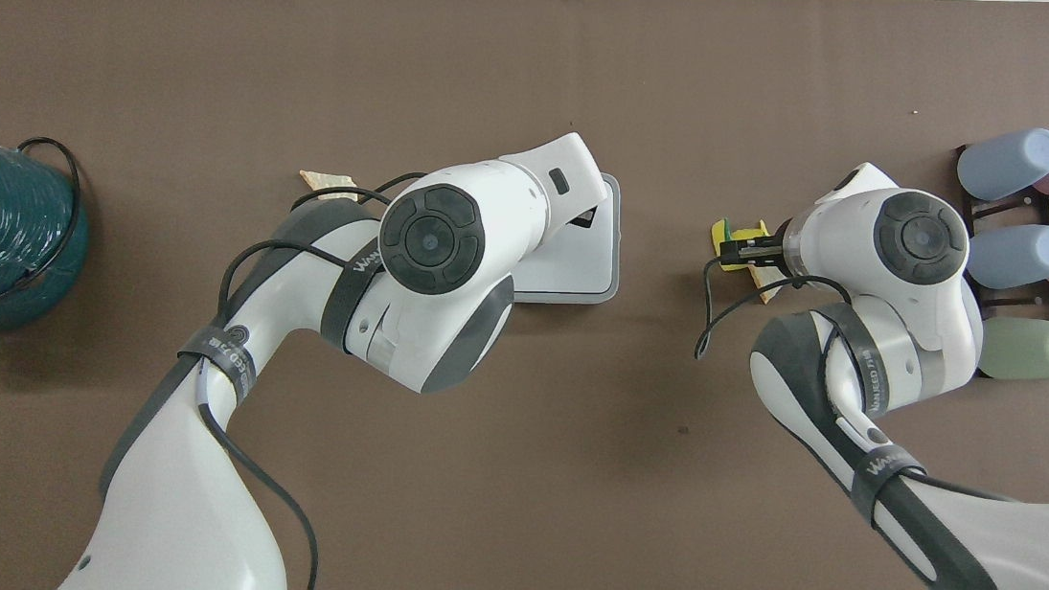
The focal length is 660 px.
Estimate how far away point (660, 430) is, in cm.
85.0
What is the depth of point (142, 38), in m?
0.93
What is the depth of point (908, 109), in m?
0.91
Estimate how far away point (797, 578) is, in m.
0.82
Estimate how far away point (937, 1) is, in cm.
93.2
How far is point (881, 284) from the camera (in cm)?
50.7
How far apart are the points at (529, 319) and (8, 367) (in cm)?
67.5
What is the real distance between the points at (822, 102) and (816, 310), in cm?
46.6
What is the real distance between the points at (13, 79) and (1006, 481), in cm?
143.3
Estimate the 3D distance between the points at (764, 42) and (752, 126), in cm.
12.6
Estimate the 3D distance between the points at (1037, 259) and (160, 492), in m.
0.87
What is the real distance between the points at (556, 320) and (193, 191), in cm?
51.9
